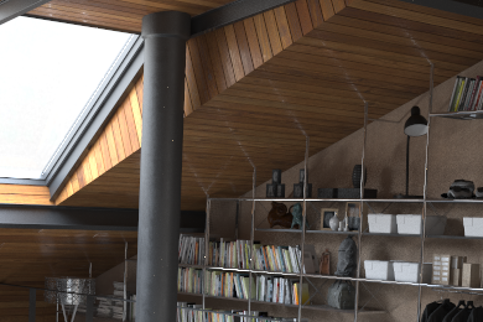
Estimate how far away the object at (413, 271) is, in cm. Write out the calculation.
Edge pixels: (392, 270), (432, 273)
Actual span ≈ 28.3 cm
Span in pixels = √((432 − 392)² + (273 − 270)²) = 40 px
Focal length ≈ 1100 px
Depth = focal length × actual span ÷ span in pixels = 1100 × 28.3 ÷ 40 = 778.2 cm
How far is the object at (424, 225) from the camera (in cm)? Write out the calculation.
Edge pixels: (396, 223), (445, 226)
Actual span ≈ 34.7 cm
Span in pixels = √((445 − 396)² + (226 − 223)²) = 49 px
Depth = focal length × actual span ÷ span in pixels = 1100 × 34.7 ÷ 49 = 779.0 cm
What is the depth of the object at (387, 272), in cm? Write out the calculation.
Edge pixels: (363, 268), (416, 272)
Actual span ≈ 38.3 cm
Span in pixels = √((416 − 363)² + (272 − 268)²) = 53 px
Depth = focal length × actual span ÷ span in pixels = 1100 × 38.3 ÷ 53 = 794.9 cm
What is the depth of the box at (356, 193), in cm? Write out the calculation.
Edge pixels: (336, 193), (377, 193)
Actual span ≈ 30.8 cm
Span in pixels = 377 − 336 = 41 px
Depth = focal length × actual span ÷ span in pixels = 1100 × 30.8 ÷ 41 = 826.3 cm
